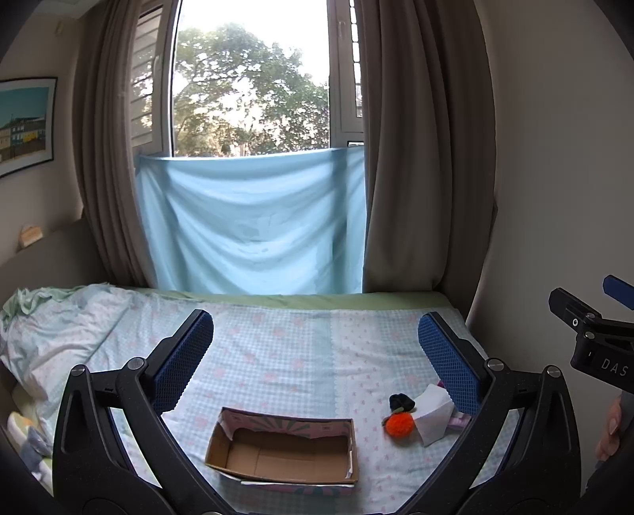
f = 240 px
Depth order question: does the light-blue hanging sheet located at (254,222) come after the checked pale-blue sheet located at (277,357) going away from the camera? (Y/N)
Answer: Y
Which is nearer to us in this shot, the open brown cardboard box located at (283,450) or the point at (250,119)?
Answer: The open brown cardboard box located at (283,450)
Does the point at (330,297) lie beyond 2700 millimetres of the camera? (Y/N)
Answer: N
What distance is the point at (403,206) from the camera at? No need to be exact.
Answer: Roughly 890 millimetres
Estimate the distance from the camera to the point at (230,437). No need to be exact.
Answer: Roughly 444 millimetres
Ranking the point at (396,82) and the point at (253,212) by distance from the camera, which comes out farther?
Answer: The point at (253,212)
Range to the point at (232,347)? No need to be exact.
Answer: Roughly 790 millimetres
